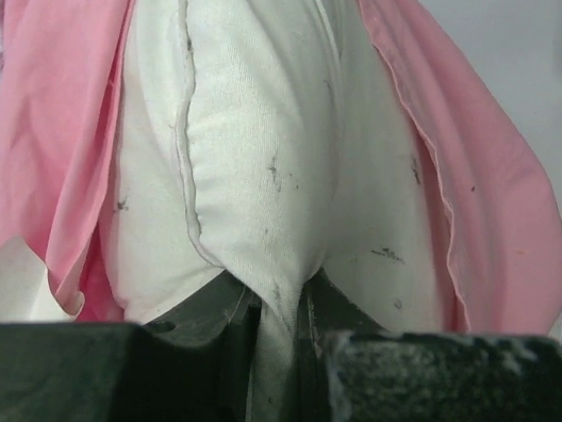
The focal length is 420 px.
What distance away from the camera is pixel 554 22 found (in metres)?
0.612

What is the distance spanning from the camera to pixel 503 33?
0.636m

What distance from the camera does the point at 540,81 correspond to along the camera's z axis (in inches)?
23.16

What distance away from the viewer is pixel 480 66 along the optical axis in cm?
63.1

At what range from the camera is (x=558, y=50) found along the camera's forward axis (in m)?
0.594

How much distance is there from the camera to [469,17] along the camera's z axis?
66.6 cm

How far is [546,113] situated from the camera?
57.0 cm

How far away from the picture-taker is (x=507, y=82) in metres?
0.606
